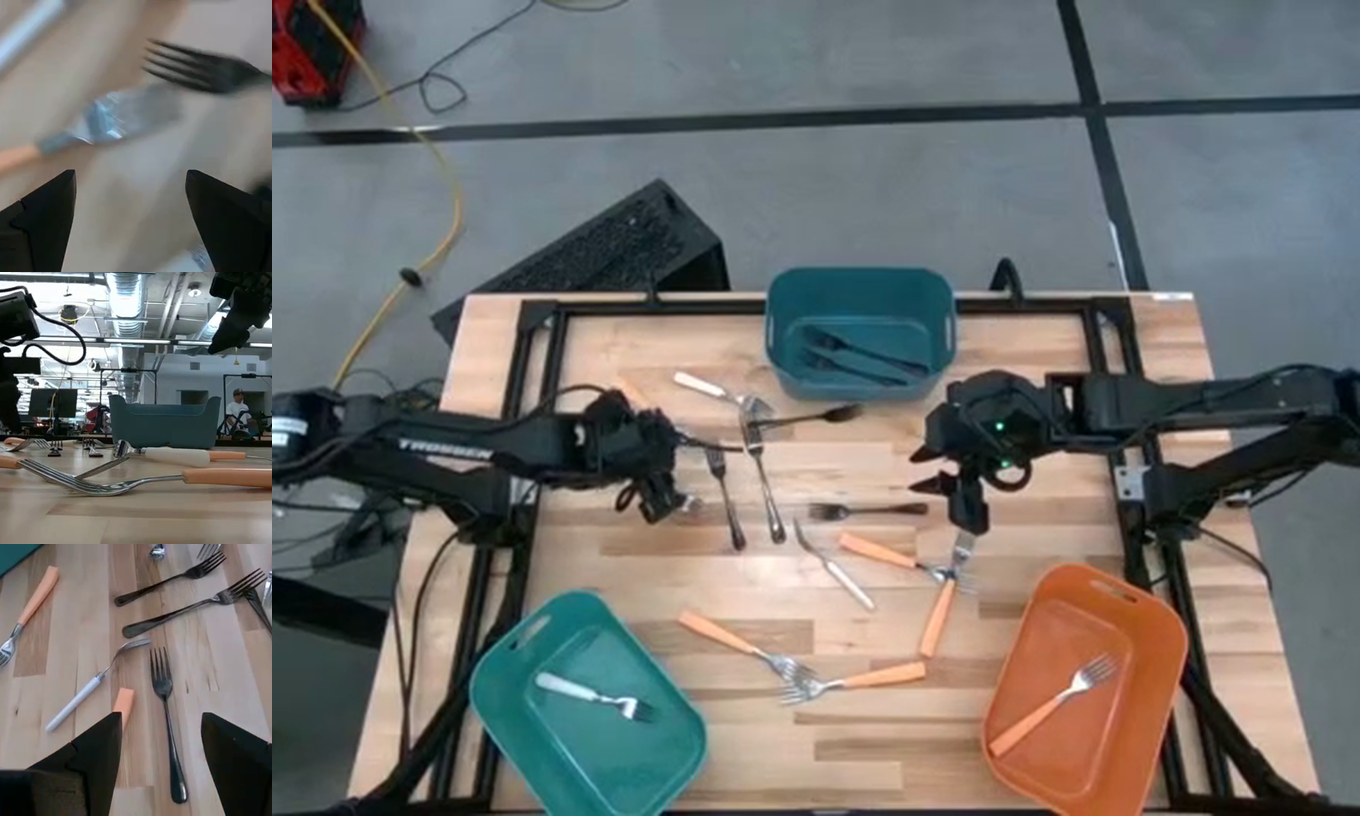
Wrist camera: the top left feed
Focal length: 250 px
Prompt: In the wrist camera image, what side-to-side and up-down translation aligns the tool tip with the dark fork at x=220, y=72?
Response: Approximately 5.2 centimetres to the right and 4.4 centimetres up.

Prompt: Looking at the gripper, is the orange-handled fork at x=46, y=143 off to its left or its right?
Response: Going by the photo, left.

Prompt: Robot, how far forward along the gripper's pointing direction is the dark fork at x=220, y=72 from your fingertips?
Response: 4.3 centimetres or so.

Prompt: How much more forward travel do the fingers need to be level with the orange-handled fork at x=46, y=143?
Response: 4.9 centimetres from the fingertips.

